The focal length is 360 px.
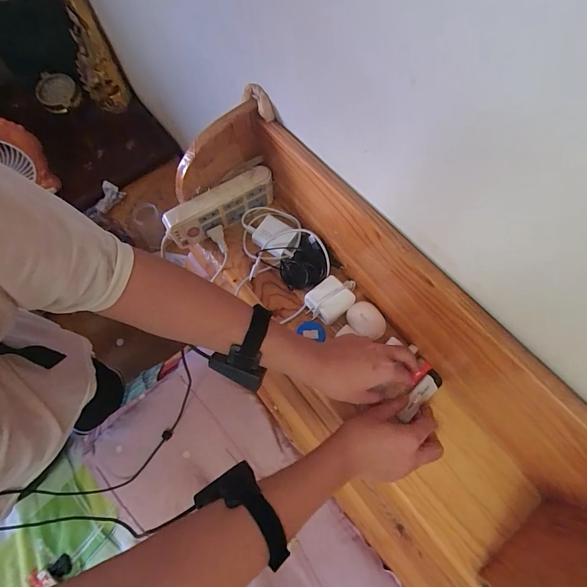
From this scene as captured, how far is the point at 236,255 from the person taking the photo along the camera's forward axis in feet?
1.874

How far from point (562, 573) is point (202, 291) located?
463 mm

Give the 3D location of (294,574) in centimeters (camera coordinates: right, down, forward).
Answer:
(0.2, 55.6, 71.2)

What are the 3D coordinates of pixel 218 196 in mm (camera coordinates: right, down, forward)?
(-109, -141, 524)

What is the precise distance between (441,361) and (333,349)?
6.65 inches

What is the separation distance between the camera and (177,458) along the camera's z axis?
0.790 meters

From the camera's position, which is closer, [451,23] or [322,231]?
[451,23]

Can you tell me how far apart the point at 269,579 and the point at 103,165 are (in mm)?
1110

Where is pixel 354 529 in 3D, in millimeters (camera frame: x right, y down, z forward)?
(118, 461, 704)

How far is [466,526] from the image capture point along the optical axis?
0.453 m

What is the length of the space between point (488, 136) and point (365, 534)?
70.1cm

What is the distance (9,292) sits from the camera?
11.84 inches

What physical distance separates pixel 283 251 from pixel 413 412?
0.293 m

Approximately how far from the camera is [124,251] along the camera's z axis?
362 mm

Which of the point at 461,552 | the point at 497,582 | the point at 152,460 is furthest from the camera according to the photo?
the point at 152,460

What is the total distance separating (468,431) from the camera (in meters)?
0.491

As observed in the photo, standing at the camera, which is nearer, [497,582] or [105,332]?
[497,582]

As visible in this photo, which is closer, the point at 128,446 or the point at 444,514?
the point at 444,514

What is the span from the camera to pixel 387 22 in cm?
37.2

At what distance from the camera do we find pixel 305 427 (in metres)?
0.637

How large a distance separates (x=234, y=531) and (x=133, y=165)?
101.2cm

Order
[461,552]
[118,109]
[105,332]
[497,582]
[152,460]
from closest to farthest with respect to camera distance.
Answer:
[497,582] → [461,552] → [152,460] → [118,109] → [105,332]

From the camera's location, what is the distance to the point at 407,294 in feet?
1.459
